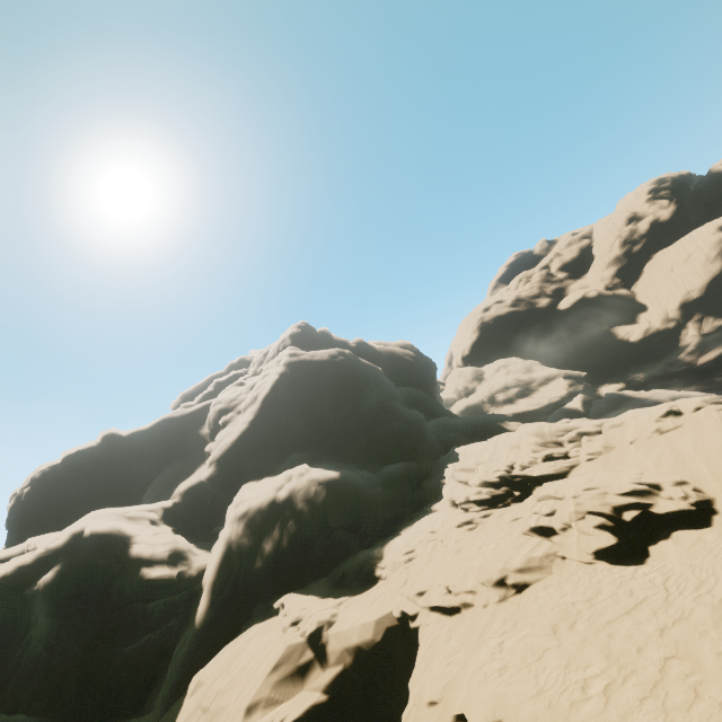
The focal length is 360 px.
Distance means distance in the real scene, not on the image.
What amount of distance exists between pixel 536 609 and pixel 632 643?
3425 millimetres

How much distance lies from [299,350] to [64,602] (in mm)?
34387

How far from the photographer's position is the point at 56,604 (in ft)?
69.9

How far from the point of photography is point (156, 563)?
22906mm

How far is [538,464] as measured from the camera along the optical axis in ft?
64.5

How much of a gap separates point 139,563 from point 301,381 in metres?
23.2

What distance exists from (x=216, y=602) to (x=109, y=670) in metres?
8.29

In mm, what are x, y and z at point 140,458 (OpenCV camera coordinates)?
(-28275, 12510, 46281)

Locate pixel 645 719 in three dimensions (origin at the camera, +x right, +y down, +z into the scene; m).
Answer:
(4.69, 5.89, 5.94)

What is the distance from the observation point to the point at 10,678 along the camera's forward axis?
21.8 m

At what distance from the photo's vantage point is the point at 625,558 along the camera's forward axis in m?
12.0

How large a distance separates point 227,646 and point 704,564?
67.4ft

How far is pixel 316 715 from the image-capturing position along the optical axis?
44.3ft

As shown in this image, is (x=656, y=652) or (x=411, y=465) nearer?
(x=656, y=652)

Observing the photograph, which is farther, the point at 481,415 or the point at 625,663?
the point at 481,415

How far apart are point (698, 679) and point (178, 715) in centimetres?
1956

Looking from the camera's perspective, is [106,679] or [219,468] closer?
[106,679]

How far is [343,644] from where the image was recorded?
1523 centimetres

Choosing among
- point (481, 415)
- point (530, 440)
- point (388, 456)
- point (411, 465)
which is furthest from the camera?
point (481, 415)

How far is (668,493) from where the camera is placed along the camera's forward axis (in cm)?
1235

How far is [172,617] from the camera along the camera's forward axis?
24.9m

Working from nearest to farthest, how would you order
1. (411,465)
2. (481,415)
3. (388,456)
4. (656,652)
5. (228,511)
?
(656,652) → (228,511) → (411,465) → (388,456) → (481,415)

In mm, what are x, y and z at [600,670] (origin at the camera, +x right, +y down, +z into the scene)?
(4947, 6390, 7449)
